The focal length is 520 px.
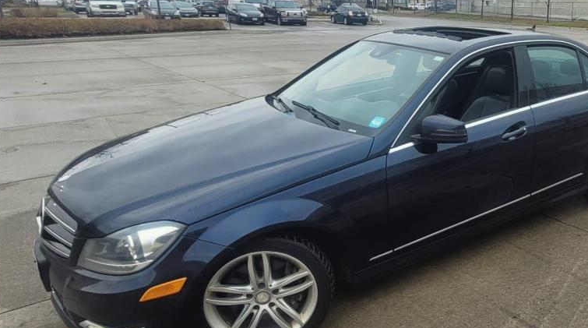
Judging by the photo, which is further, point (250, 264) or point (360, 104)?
point (360, 104)

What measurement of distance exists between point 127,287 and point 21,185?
367cm

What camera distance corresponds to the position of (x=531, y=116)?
11.2ft

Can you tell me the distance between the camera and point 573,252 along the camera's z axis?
11.4 ft

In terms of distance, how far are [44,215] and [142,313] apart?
3.05 feet

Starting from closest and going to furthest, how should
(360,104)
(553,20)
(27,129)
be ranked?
(360,104)
(27,129)
(553,20)

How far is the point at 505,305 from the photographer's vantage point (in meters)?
2.95

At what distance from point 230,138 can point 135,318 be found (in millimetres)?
1160

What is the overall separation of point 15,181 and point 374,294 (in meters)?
4.09

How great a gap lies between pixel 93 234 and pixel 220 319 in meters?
0.70

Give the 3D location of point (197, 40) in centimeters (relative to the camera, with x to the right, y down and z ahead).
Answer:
(-393, -516, 2263)

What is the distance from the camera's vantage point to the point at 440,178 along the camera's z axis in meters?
3.00

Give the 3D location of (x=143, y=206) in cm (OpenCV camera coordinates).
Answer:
(-67, 20, 251)

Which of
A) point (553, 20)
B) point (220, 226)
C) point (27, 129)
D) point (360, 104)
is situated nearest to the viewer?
point (220, 226)

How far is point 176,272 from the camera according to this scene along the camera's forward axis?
2.39m

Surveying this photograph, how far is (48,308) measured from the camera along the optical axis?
3.35m

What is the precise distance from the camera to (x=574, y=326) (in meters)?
2.69

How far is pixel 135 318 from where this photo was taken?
2387 millimetres

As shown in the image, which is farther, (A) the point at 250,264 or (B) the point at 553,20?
(B) the point at 553,20

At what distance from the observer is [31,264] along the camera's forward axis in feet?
12.8

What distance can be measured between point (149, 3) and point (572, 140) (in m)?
38.6

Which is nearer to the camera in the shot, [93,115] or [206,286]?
[206,286]

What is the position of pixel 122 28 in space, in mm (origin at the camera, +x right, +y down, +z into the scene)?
(-7556, -6112, 24858)
